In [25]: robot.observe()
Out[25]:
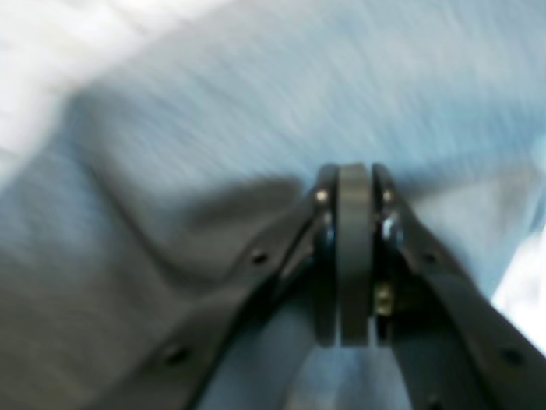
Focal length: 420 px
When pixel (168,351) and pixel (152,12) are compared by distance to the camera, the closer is pixel (168,351).
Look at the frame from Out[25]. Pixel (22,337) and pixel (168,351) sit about 112 millimetres from each other.
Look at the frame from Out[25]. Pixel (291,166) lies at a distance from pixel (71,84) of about 101 millimetres.
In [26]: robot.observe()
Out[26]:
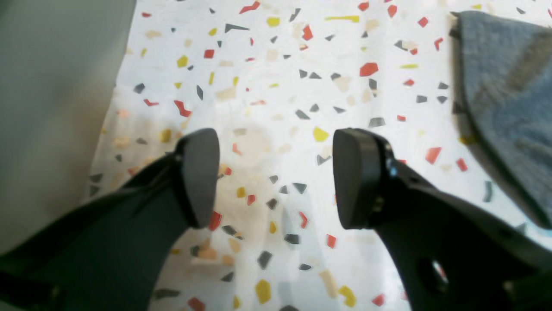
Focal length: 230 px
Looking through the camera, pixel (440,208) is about 61 millimetres away.
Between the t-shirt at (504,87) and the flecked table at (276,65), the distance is 174 millimetres.
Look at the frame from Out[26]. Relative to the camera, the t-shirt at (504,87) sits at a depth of 170 millimetres.
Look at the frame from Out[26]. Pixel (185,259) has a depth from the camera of 172 millimetres.
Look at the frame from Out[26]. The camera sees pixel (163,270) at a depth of 172 millimetres.
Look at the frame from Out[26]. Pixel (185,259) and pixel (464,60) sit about 259 millimetres from each other.
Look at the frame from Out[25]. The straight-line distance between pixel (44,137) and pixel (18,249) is 45 millimetres.
